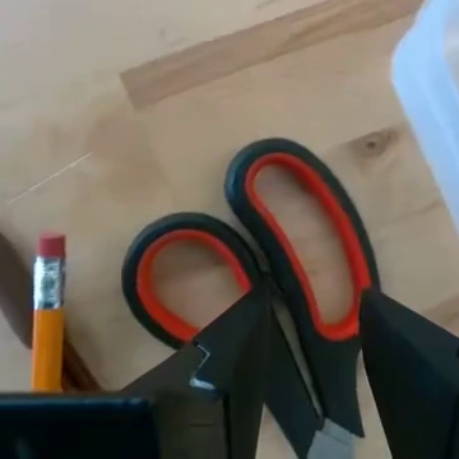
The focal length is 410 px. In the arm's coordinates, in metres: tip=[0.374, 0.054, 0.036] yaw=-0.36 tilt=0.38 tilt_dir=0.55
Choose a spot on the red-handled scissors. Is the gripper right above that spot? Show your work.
Red-handled scissors: pixel (293, 276)
Spot straight below the gripper: (289, 288)
Error right in the picture ≈ 0.002 m
Error up in the picture ≈ 0.004 m
Picture right, in the arm's axes = (cos(yaw), sin(yaw)) = (cos(-0.36), sin(-0.36)) = (0.936, -0.352)
Picture up, in the arm's axes = (-sin(yaw), cos(yaw)) = (0.352, 0.936)
Move = error right * picture right + error up * picture up = 0.002 * (0.936, -0.352) + 0.004 * (0.352, 0.936) = (0.003, 0.003) m
New position = tip + move = (0.374, 0.054) + (0.003, 0.003) = (0.377, 0.057) m
Distance to move = sqrt(0.003^2 + 0.003^2) = 0.004 m
Lined up (within 0.02 m)? 0.004 < 0.02, so yes
